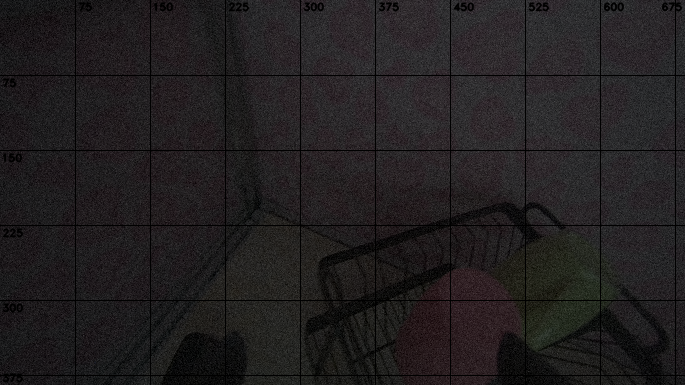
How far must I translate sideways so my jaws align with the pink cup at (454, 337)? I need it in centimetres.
right by 5.8 cm
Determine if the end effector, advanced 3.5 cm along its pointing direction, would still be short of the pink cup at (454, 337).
yes
